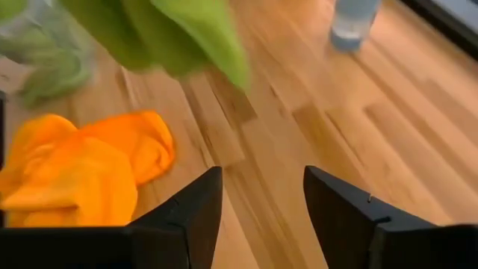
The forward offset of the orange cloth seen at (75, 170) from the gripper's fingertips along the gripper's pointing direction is 7 inches.
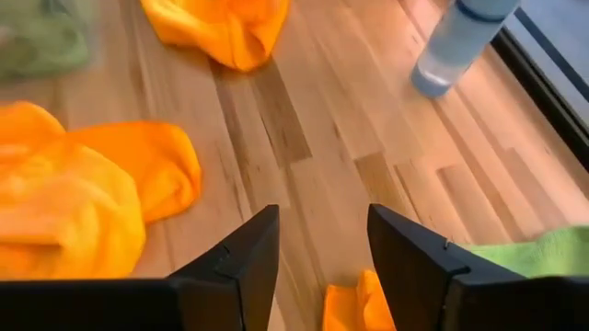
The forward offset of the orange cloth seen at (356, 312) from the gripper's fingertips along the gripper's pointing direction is 5 inches.
